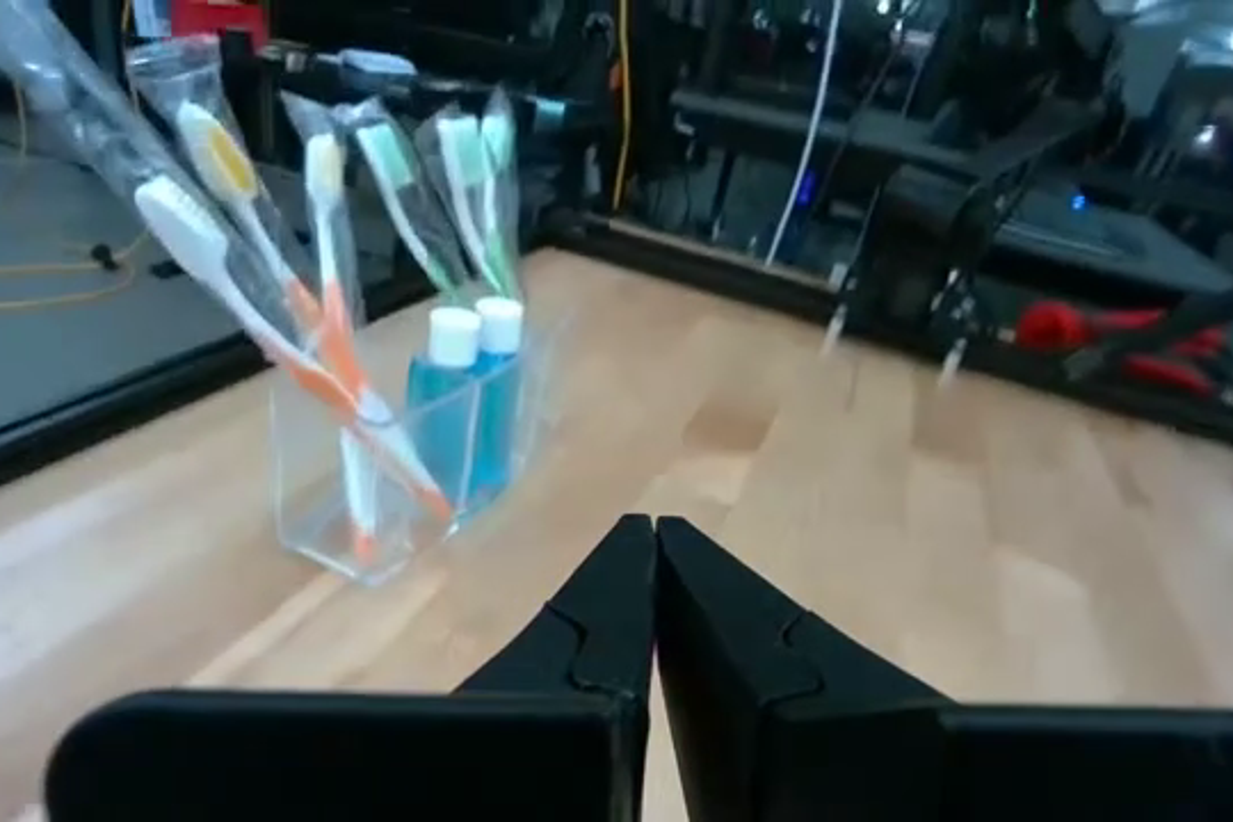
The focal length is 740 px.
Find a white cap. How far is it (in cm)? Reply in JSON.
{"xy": [453, 320], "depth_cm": 32.3}
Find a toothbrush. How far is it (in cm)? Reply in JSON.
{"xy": [186, 227], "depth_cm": 22.1}
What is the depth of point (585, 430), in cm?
45.5
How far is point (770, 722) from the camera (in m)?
0.058
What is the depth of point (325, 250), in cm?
31.9
